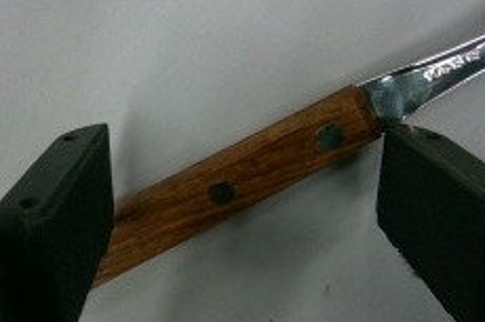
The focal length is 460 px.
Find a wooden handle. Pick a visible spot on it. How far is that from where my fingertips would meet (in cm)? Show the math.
Where the fingertips would meet: at (249, 152), depth ~ 11.4 cm
Wooden handle: at (228, 182), depth ~ 10.6 cm
Ahead = object depth - fingertip depth = 10.6 - 11.4 = -0.8 cm
Right of the fingertips ~ -0.5 cm
Down from the fingertips ~ 0.6 cm
Distance = sqrt(ahead**2 + right**2 + down**2) = sqrt((-0.8)**2 + (-0.5)**2 + 0.6**2) = 1.1 cm
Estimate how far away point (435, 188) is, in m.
0.08
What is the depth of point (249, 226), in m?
0.12
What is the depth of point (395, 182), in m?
0.09
